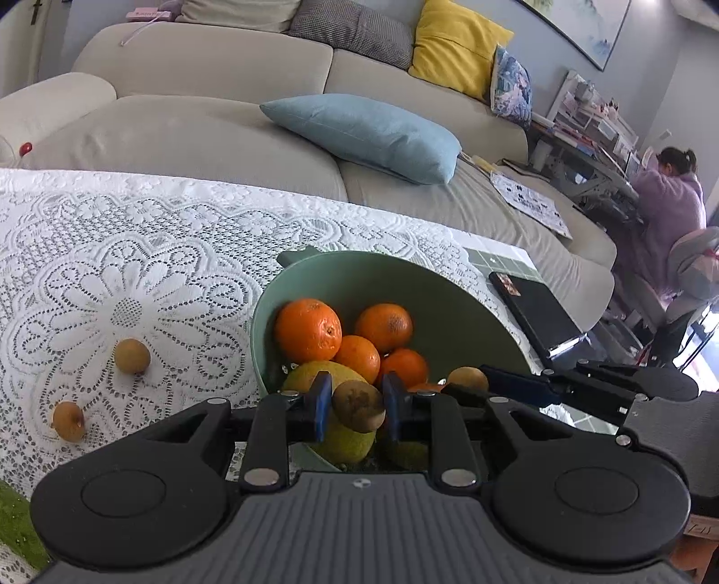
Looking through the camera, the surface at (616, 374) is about 14.8 cm away.
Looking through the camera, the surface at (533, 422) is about 8.0 cm away.
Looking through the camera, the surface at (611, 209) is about 124.6 cm away.
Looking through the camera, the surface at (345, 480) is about 5.8 cm away.
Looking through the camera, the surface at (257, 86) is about 92.0 cm away.
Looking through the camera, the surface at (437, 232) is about 56.3 cm away.
